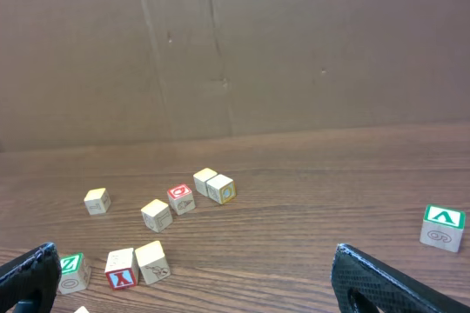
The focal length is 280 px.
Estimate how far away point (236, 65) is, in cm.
57.2
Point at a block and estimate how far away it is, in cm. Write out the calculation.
Pixel: (443, 220)
Endpoints: (438, 247), (447, 208)
Span in pixels = sqrt((447 - 438)^2 + (247 - 208)^2) = 40 px
Physical span ≈ 4.0 cm
Distance from the camera = focal length * physical span / span in pixels = 280 * 4.0 / 40 = 28.0 cm
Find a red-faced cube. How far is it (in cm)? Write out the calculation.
Pixel: (180, 195)
Endpoints: (175, 186), (187, 211)
Span in pixels = sqrt((187 - 175)^2 + (211 - 186)^2) = 28 px
Physical span ≈ 4.2 cm
Distance from the camera = focal length * physical span / span in pixels = 280 * 4.2 / 28 = 42.0 cm
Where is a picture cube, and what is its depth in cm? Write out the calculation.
Pixel: (76, 268)
Endpoints: (74, 254), (74, 291)
Span in pixels = 291 - 254 = 37 px
Physical span ≈ 4.2 cm
Distance from the camera = focal length * physical span / span in pixels = 280 * 4.2 / 37 = 31.8 cm
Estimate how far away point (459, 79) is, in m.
0.470
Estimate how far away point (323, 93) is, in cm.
54.5
